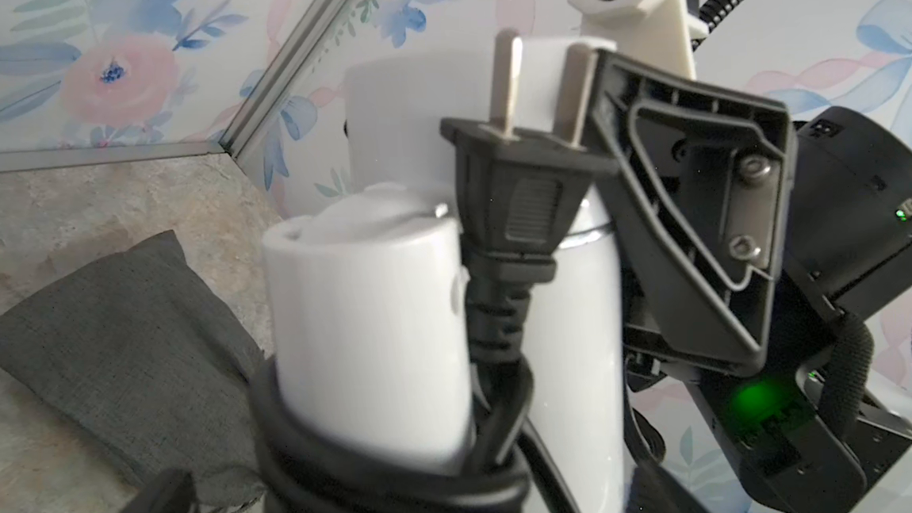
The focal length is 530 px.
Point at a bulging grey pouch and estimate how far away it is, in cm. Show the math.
Position in the image: (128, 353)
Edges: (65, 276), (239, 510)
Size in pixels = √((239 - 65)² + (510 - 276)²) = 292 px
Real size ≈ 21.2 cm
Distance from the camera = focal length · real size / size in pixels = 530 · 21.2 / 292 = 38.5 cm
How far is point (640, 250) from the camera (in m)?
0.12
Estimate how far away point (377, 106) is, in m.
0.11
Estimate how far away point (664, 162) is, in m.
0.14
